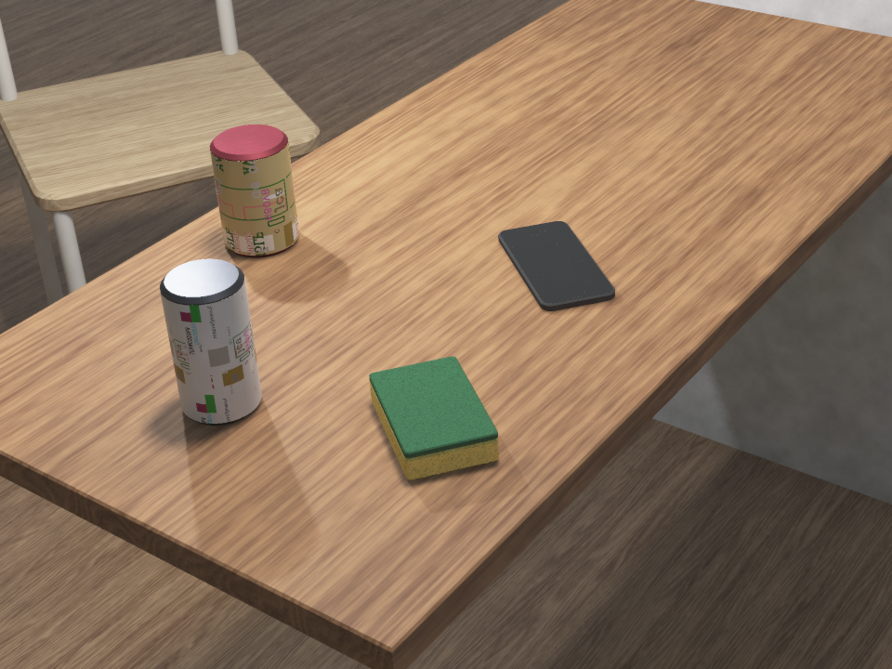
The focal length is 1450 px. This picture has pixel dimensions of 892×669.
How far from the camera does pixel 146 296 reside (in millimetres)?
1346

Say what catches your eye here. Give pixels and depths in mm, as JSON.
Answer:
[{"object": "sponge", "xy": [433, 417], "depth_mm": 1118}]

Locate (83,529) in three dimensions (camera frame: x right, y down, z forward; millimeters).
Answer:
(-542, 291, 2163)

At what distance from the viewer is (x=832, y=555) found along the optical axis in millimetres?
2035

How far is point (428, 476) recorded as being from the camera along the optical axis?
110.1cm

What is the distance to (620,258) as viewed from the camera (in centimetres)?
136.2

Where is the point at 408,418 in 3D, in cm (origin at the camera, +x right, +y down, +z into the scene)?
(-2.9, 6.5, 111.9)

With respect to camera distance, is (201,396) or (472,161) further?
(472,161)

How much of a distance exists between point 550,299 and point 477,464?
0.236 meters

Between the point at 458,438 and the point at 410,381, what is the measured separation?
0.284ft

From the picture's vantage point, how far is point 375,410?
3.849 feet

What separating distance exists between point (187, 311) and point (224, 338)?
0.123ft

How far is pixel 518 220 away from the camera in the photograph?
1.434m

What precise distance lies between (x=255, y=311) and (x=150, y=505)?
0.275m

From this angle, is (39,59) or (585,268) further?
(39,59)

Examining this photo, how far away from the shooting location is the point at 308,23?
152.68 inches

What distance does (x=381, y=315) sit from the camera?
1299 mm
